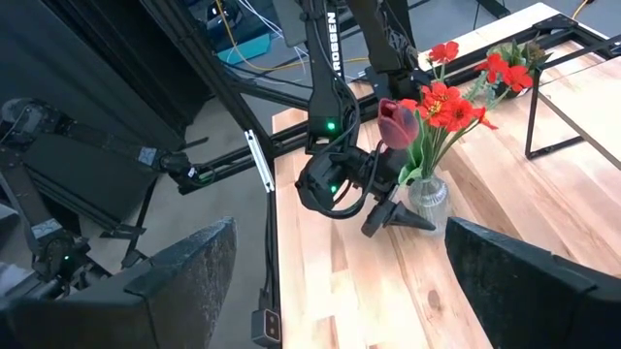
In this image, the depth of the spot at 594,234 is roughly 430 mm.
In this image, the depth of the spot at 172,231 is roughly 2132 mm.
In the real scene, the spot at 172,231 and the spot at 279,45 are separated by 2176 mm, point to point.
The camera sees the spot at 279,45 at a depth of 3272 mm.
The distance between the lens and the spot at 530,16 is 757 mm.
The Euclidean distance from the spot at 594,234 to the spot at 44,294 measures 881 mm.
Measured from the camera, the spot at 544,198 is 486 mm away.
